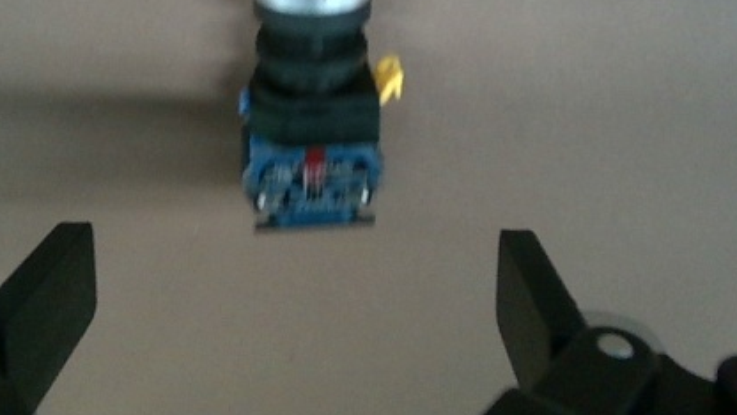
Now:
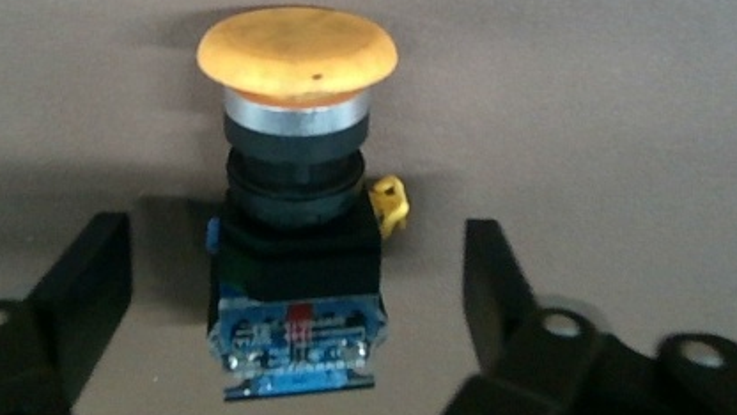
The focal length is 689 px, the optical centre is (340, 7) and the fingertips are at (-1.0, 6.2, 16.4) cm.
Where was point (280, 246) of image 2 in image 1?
[299, 104]
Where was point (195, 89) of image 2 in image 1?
out of view
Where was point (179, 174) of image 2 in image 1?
[216, 57]
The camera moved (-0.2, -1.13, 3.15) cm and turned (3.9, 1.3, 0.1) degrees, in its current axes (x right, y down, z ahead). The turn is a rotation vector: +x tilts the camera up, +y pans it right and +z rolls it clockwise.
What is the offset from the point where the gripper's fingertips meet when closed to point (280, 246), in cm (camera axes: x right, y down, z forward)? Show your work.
Same point in image 1: (299, 104)
Lens distortion: small
Without the rotation = (299, 104) rotated by (-3.9, -1.3, -0.1) degrees = (283, 153)
Shift in y = 153 - 246 = -93 px
Pixels from centre = 153 - 7 = 146 px
Depth = (focal length * move down - pixels from centre * move ahead) / shift = (689 * (-1.13) - 146 * 3.15) / (-93) = (-778.57 - 459.9) / (-93) = -1238.47 / (-93) = 13.3 cm
Right of the camera = (x - centre x) * depth / focal length = (280 - 340) * 13.3 / 689 = -1.2 cm
Down from the camera = (y - centre y) * depth / focal length = (246 - 7) * 13.3 / 689 = 4.6 cm
From the fingertips = (right, down, depth) - fingertips = (-1.2, 4.6, 13.3) - (-1.0, 6.2, 16.4) = (-0.2, -1.6, -3.1) cm
Between the fingers? no
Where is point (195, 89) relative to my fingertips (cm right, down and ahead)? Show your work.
Same point in image 1: out of view, so can't triangulate
Estimated depth ≈ 15.2 cm
Right of the camera = (x - centre x) * depth / focal length = (195 - 340) * 15.2 / 689 = -3.2 cm
Down from the camera = (y - centre y) * depth / focal length = (89 - 7) * 15.2 / 689 = 1.8 cm
From the fingertips = (right, down, depth) - fingertips = (-3.2, 1.8, 15.2) - (-1.0, 6.2, 16.4) = (-2.2, -4.4, -1.2) cm
Between the fingers? no
